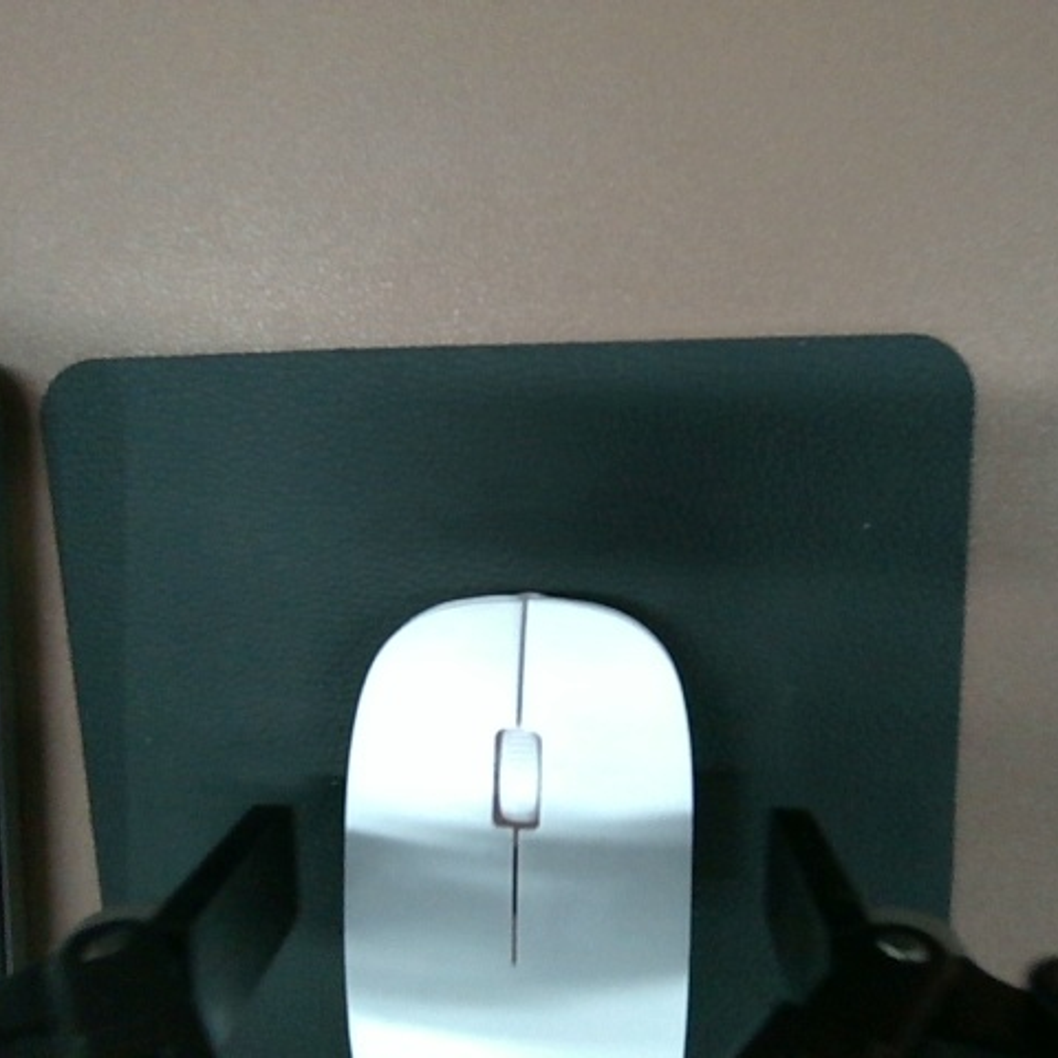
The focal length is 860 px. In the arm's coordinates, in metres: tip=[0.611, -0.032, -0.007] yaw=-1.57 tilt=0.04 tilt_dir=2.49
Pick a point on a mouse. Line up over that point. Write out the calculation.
Mouse: pixel (519, 829)
Going straight down, the gripper lands at: (531, 861)
Error right in the picture ~ 0.000 m
Error up in the picture ~ 0.017 m
Picture right, in the arm's axes = (cos(yaw), sin(yaw)) = (cos(-1.57), sin(-1.57)) = (0.001, -1.000)
Picture up, in the arm's axes = (-sin(yaw), cos(yaw)) = (1.000, 0.001)
Move = error right * picture right + error up * picture up = 0.000 * (0.001, -1.000) + 0.017 * (1.000, 0.001) = (0.017, 0.000) m
Goal = tip + move = (0.611, -0.032) + (0.017, 0.000) = (0.628, -0.032) m
Distance to move = sqrt(0.017**2 + 0.000**2) = 0.017 m
Lined up to begin with (within 0.02 m)? 0.017 < 0.02, so yes
